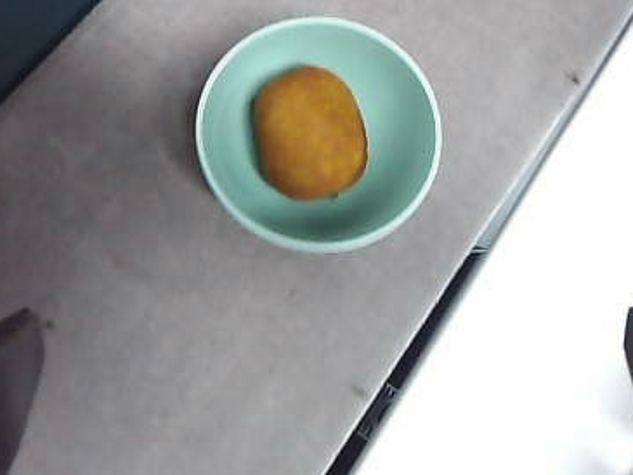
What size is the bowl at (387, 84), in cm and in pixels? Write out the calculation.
Real size ≈ 12.0 cm
Edges: (196, 135), (441, 135)
Size in the image = 441 − 196 = 245 px
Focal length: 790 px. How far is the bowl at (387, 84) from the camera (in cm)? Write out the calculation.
Distance from the camera = focal length × real size ÷ size in the image = 790 × 12.0 ÷ 245 = 38.7 cm
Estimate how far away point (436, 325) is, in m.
0.423
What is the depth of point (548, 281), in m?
0.428
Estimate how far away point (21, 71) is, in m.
0.428
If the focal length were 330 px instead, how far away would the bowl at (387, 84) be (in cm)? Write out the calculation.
Distance from the camera = focal length × real size ÷ size in the image = 330 × 12.0 ÷ 245 = 16.2 cm
